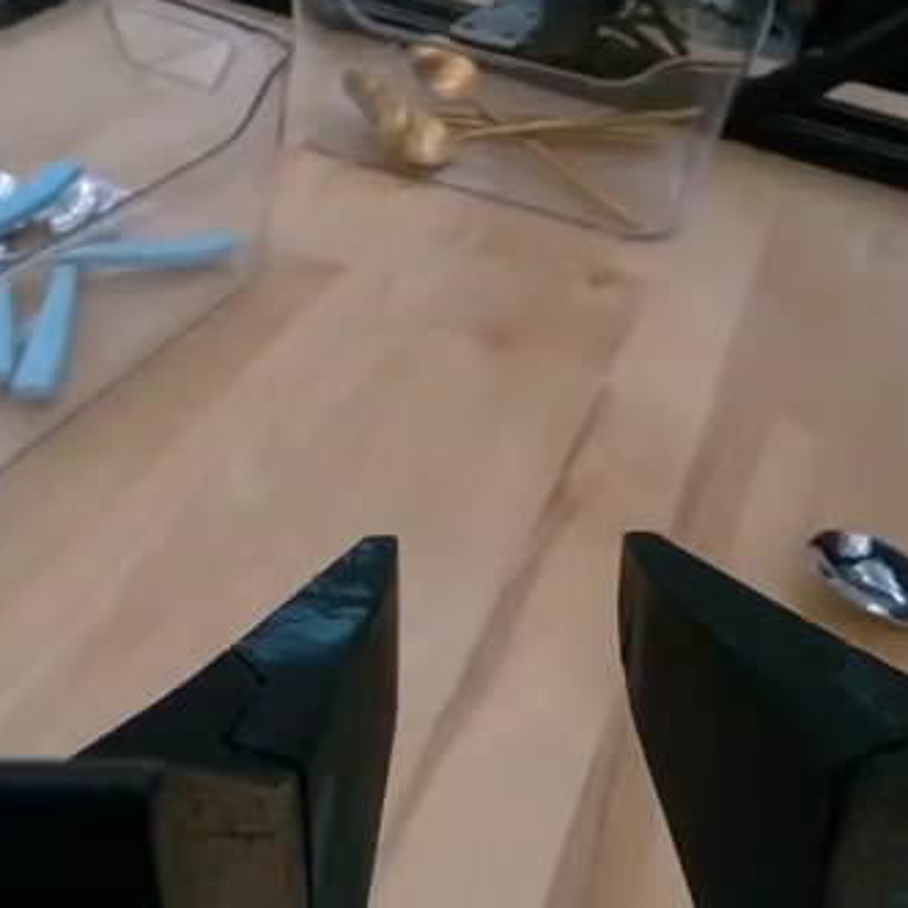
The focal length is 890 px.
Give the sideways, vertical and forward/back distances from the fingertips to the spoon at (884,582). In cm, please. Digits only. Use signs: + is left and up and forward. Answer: (-16.4, -11.2, 19.1)
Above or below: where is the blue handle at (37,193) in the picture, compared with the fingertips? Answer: above
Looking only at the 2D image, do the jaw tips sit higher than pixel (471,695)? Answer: yes
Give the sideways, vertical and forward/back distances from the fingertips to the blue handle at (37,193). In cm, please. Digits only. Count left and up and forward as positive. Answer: (20.1, 1.2, 36.0)
